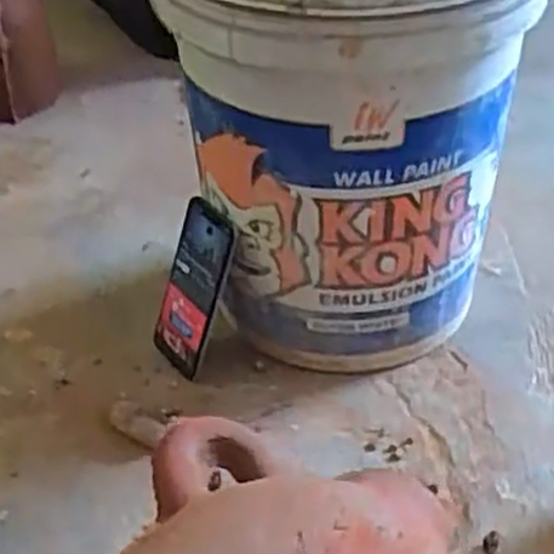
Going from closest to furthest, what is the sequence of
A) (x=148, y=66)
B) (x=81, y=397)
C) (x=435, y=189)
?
(x=435, y=189), (x=81, y=397), (x=148, y=66)

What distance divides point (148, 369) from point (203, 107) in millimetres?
263

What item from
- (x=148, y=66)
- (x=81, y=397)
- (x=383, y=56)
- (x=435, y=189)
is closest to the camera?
(x=383, y=56)

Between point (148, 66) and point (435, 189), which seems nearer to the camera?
point (435, 189)

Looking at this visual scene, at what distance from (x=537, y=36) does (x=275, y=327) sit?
1.985ft

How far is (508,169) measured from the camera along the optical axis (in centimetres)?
111.3

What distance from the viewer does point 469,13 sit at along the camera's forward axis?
651 mm

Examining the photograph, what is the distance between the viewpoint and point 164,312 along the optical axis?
2.859 feet

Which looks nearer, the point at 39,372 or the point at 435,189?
the point at 435,189

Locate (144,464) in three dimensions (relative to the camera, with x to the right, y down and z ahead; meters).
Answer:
(-0.115, 0.163, 0.761)

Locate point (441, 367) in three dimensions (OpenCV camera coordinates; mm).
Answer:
(161, 89, 864)

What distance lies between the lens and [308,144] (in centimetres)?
71.1

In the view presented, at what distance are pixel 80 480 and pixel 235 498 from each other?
446mm

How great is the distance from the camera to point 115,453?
77.8 cm

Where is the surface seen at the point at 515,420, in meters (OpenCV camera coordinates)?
(0.218, 0.131, 0.800)

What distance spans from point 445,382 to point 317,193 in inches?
9.57

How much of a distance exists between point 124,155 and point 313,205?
1.597 feet

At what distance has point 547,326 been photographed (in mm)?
896

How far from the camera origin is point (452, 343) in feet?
2.904

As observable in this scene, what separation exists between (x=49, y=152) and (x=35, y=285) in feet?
0.845

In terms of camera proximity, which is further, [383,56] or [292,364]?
[292,364]

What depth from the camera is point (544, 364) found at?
0.855m

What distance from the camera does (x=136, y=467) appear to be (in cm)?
76.3
